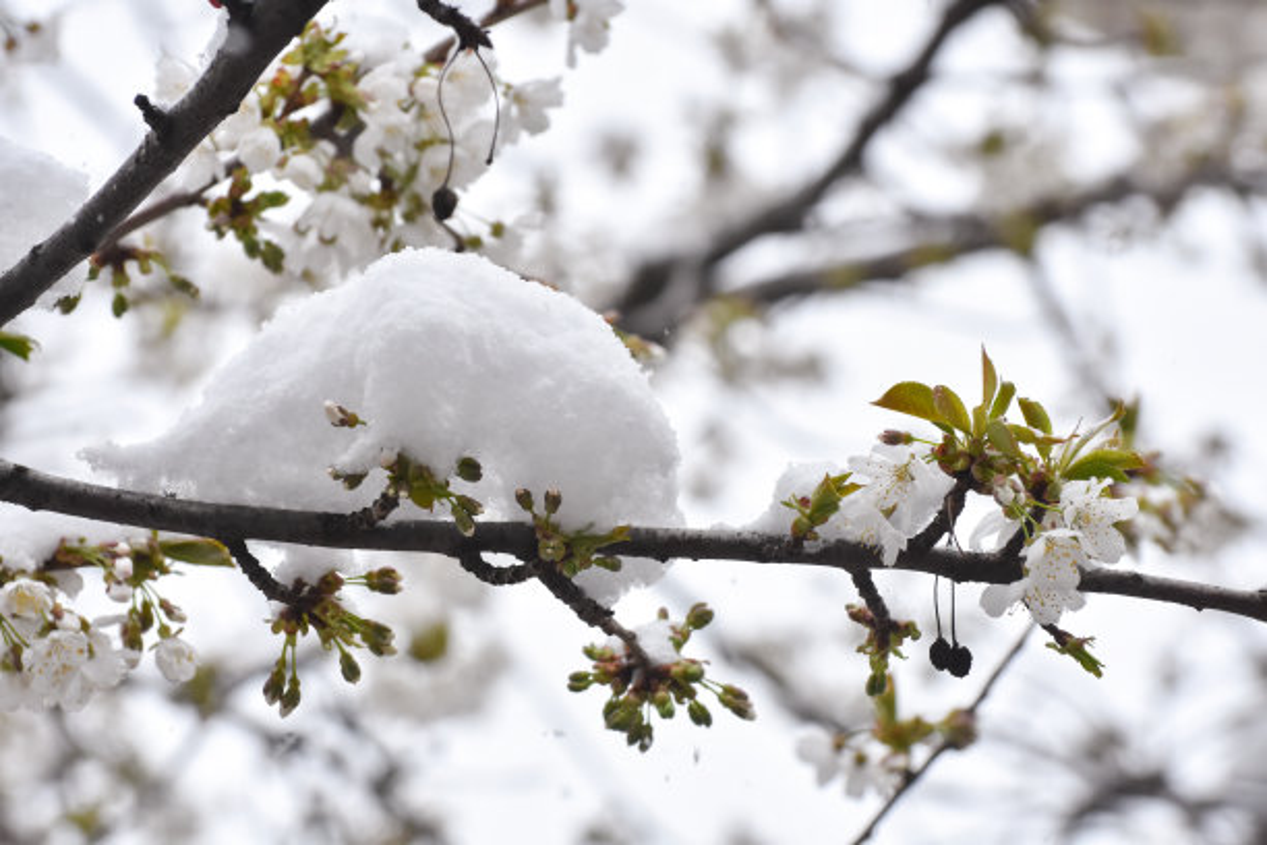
* **the green leaf near x=1104, y=464-to-point x=307, y=230 depth gap:** 15 centimetres
* **camera distance difference the blossom cluster near x=361, y=150 vs the snow clump near x=429, y=406:** 15 centimetres
* **3D dist the green leaf near x=1104, y=464 to point x=284, y=448:** 25 centimetres
* **depth at the white blossom near x=901, y=485:** 50 centimetres
* **depth at point x=591, y=11:** 66 centimetres
* **the blossom cluster near x=361, y=150 to the snow clump near x=429, y=406 straight line:** 18 centimetres
